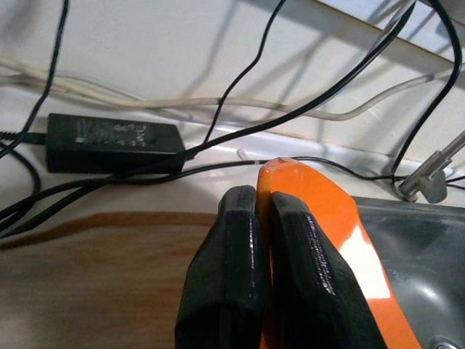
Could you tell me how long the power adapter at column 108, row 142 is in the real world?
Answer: About 12.9 cm, I think.
